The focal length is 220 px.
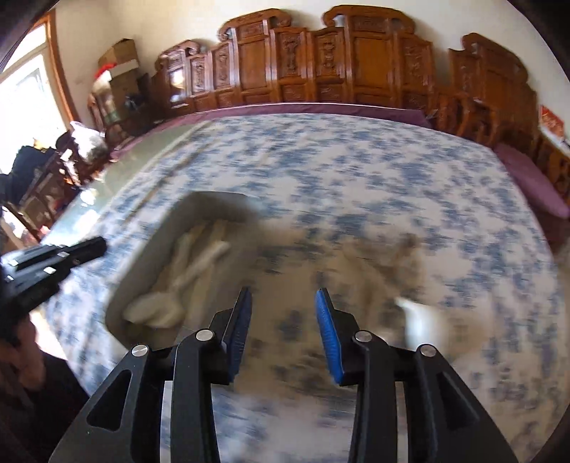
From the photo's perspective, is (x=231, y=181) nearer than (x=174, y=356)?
No

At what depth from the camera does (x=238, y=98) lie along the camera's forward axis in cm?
121.1

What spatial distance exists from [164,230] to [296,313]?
19.0 cm

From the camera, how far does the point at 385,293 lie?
0.673 ft

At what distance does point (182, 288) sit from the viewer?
0.240 m

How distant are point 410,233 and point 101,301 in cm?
45.1

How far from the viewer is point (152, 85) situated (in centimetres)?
131.8

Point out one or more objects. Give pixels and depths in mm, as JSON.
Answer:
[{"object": "white spoons", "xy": [167, 303], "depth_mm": 223}, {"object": "white ceramic spoon", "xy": [420, 321], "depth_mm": 160}, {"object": "tray", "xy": [143, 274], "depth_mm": 223}]

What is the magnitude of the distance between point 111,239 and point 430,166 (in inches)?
25.05

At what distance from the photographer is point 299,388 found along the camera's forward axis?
15.8cm

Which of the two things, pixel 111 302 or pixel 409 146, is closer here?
pixel 111 302

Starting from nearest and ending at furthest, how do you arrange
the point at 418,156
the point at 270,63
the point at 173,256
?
the point at 173,256 → the point at 418,156 → the point at 270,63

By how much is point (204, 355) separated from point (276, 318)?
0.148 meters

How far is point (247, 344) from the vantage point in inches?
7.53

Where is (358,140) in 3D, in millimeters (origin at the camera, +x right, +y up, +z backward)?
(166, 220, -430)

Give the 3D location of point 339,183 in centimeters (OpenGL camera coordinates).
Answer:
(8.9, 9.1, -33.3)

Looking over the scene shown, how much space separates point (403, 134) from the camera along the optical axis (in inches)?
17.53

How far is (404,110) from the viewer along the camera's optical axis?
0.860 m
